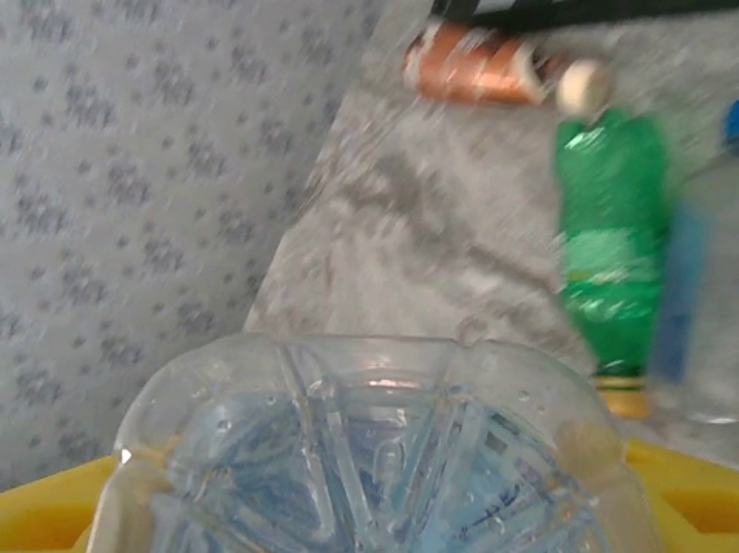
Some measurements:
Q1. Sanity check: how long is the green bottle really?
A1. About 15.9 cm, I think.

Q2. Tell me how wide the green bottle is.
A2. It's about 4.9 cm across.

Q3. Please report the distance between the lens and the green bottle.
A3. That's 31.6 cm.

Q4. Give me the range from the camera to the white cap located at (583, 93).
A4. About 39.2 cm from the camera.

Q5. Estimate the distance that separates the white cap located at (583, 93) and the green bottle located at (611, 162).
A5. It's about 9.4 cm.

